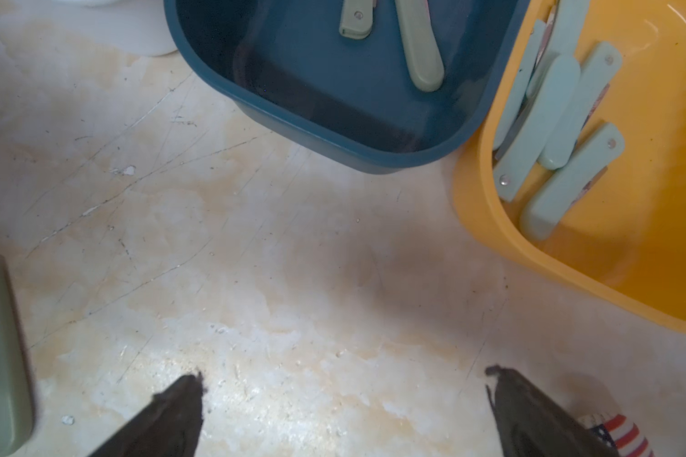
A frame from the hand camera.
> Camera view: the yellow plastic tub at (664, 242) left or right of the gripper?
right
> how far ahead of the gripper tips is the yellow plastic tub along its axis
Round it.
0.12 meters
